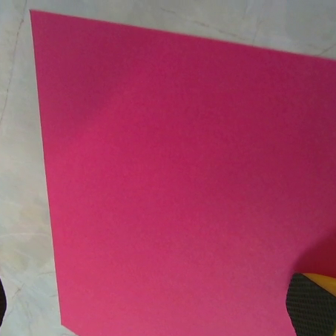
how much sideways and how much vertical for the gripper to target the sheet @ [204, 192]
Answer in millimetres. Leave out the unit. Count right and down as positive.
19, -27

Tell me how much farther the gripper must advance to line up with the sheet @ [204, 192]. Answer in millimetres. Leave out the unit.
15

